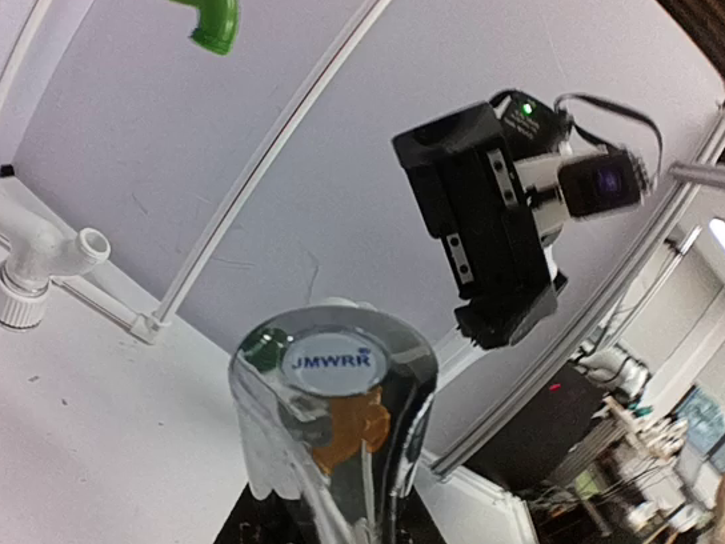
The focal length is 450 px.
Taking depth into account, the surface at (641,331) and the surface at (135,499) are 4747 mm apart.
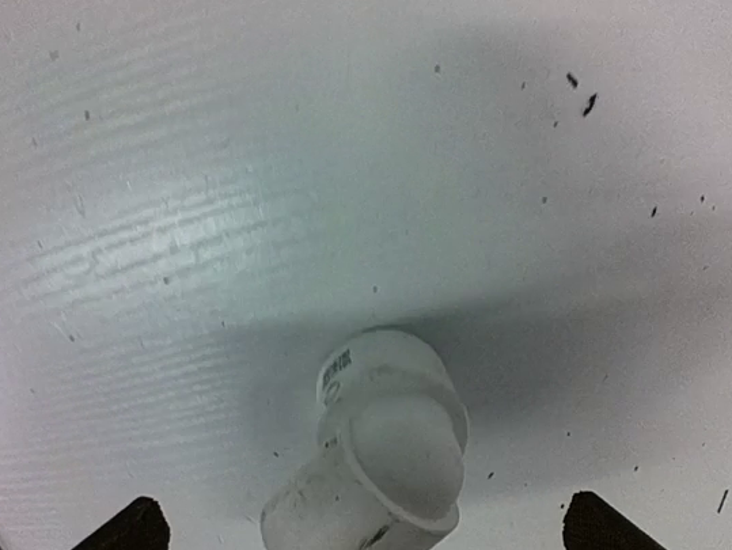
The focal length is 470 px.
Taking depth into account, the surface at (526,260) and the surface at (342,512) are 84 mm apart.
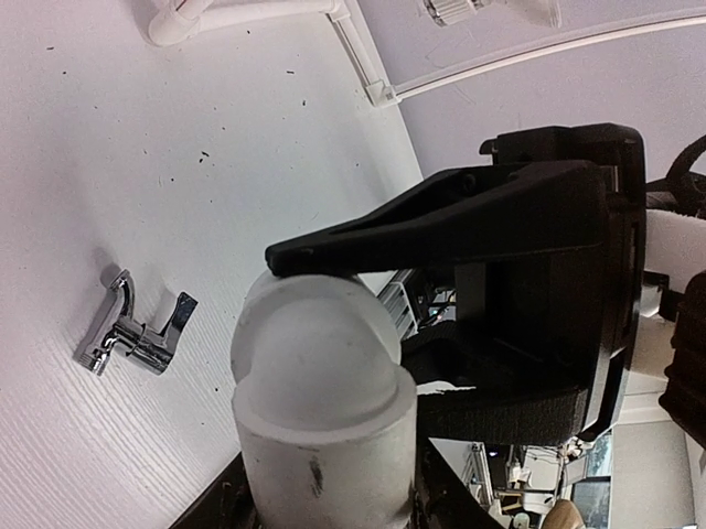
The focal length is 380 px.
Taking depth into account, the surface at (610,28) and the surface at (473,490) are 979 mm apart.
